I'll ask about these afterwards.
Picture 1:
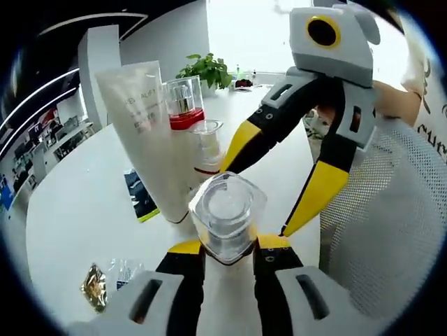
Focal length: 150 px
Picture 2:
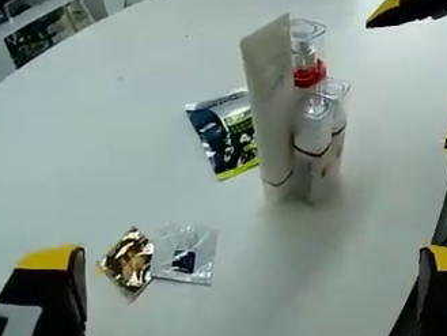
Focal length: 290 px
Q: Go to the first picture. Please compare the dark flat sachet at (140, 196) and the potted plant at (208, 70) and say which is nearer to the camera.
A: Of the dark flat sachet at (140, 196) and the potted plant at (208, 70), the camera is closer to the dark flat sachet.
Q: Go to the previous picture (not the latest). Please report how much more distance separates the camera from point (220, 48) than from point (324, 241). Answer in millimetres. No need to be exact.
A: The front-to-back separation from point (324, 241) back to point (220, 48) is 1700 mm.
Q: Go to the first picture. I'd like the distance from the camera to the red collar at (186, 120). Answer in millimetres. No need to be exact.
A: From the lens, the red collar at (186, 120) is about 128 mm away.
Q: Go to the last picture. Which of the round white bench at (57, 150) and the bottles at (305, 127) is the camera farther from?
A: Between the bottles at (305, 127) and the round white bench at (57, 150), the one that lies farther from the camera is the round white bench.
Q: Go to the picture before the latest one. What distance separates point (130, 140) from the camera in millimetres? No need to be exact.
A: In camera coordinates, point (130, 140) has a depth of 84 mm.
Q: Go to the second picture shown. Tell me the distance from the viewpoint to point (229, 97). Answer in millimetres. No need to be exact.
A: Point (229, 97) sits 440 mm from the camera.
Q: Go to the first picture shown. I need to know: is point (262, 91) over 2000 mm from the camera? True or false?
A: false
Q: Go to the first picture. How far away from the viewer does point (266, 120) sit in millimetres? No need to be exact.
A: The image puts point (266, 120) at a depth of 105 mm.
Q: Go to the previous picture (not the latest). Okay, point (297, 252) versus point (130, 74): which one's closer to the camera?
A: Of point (297, 252) and point (130, 74), the lower depth value goes to point (130, 74).
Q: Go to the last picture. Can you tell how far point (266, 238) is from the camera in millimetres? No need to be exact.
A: Measured from the camera, point (266, 238) is 278 mm away.
